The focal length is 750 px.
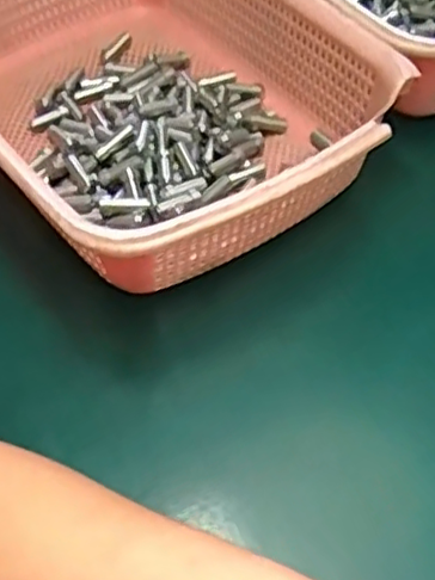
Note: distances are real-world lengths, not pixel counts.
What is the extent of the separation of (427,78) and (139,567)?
0.321m

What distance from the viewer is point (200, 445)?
0.367 meters

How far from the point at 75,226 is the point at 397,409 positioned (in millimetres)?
174

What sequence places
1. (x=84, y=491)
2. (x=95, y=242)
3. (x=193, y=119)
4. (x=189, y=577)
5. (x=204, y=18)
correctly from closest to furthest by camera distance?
(x=189, y=577)
(x=84, y=491)
(x=95, y=242)
(x=193, y=119)
(x=204, y=18)

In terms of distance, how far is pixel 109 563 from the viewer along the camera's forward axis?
258 mm

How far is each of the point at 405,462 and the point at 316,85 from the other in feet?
0.770

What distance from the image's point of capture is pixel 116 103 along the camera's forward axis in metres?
0.497

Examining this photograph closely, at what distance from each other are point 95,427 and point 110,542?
11.9 centimetres

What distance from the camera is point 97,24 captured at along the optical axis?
0.551 meters

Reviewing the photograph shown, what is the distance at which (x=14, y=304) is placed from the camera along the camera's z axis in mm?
411

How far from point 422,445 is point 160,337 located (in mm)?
140

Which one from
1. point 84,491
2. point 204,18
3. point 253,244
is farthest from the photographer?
point 204,18

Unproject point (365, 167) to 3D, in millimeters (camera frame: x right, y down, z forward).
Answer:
(88, -73, 447)

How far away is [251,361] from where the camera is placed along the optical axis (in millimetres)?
377

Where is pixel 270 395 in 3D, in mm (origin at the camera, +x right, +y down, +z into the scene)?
(26, 52, 370)

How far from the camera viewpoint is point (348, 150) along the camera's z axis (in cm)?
36.8

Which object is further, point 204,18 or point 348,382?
point 204,18

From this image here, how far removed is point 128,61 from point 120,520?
1.165ft

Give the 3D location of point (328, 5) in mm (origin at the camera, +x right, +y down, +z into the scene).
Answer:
(64, -166, 439)

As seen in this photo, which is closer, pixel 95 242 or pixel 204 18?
pixel 95 242

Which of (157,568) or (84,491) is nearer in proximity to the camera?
(157,568)

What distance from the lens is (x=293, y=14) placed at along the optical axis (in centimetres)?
45.0

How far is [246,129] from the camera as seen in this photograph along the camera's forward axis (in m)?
0.460
